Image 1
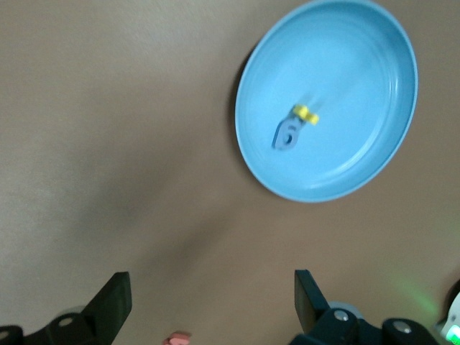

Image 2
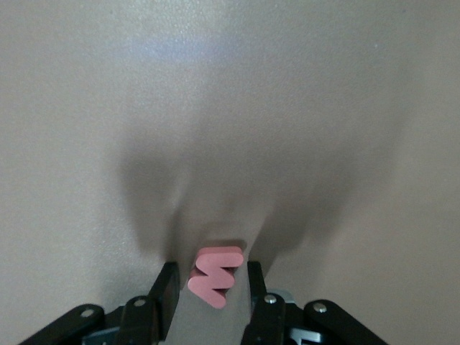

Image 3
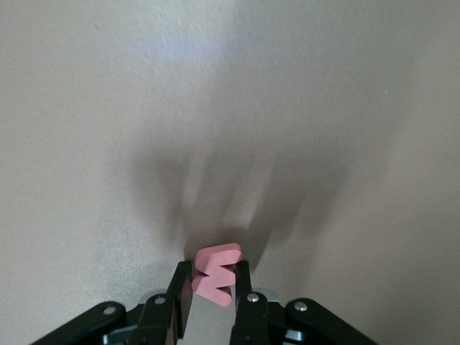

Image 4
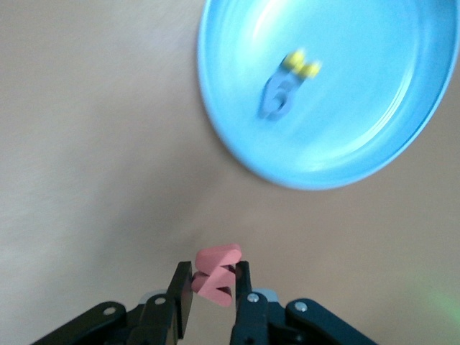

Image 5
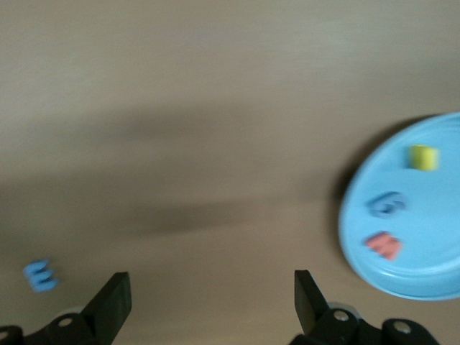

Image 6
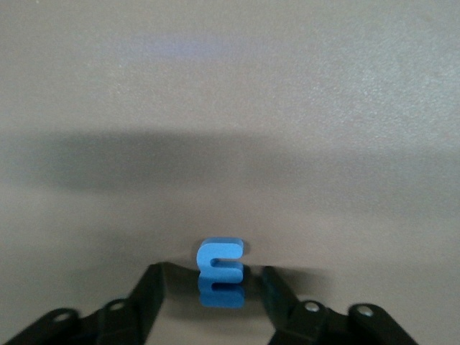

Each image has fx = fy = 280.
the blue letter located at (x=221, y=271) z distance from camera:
0.145 m
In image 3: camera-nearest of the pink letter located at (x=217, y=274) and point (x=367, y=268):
The pink letter located at (x=217, y=274)
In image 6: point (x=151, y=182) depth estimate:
0.149 m
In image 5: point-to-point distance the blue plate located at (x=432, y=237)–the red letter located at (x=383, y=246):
0.053 m
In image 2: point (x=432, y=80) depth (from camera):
0.141 m
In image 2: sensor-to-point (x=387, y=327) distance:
0.176 m
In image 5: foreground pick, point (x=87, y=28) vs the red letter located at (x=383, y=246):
Point (x=87, y=28)
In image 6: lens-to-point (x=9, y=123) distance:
0.153 m
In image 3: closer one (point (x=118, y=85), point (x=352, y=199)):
Point (x=118, y=85)
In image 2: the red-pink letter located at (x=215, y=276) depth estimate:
0.149 m
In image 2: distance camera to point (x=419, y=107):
0.143 m
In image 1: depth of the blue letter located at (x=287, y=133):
0.290 m
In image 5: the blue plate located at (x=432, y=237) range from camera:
0.294 m
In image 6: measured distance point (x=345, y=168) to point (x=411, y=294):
0.075 m
